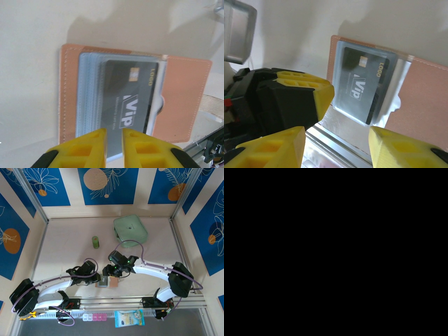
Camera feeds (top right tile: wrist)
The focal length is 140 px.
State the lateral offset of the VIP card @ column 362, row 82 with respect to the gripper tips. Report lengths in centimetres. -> Right: 2.9 cm
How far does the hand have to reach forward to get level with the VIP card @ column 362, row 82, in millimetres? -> 76 mm
